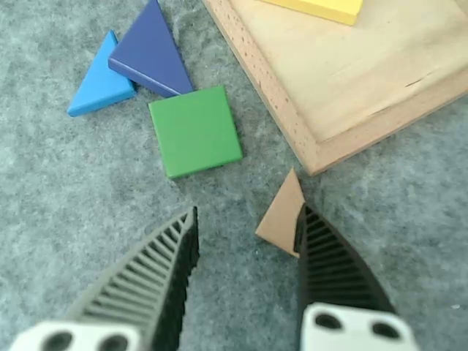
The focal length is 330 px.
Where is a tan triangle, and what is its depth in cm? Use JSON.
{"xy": [281, 215], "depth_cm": 13.1}
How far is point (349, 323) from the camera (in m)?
0.08
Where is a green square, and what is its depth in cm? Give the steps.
Position in the image: (195, 131)
Edge pixels: (185, 94), (206, 169)
Span in the image = √((206 − 185)² + (169 − 94)²) = 78 px
Physical span ≈ 3.1 cm
Depth = focal length × physical span / span in the image = 330 × 3.1 / 78 = 13.1 cm
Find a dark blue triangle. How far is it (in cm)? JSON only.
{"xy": [150, 55], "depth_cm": 14.5}
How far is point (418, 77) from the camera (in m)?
0.14
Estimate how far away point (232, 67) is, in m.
0.16
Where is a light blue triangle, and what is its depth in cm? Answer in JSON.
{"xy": [99, 81], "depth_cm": 14.8}
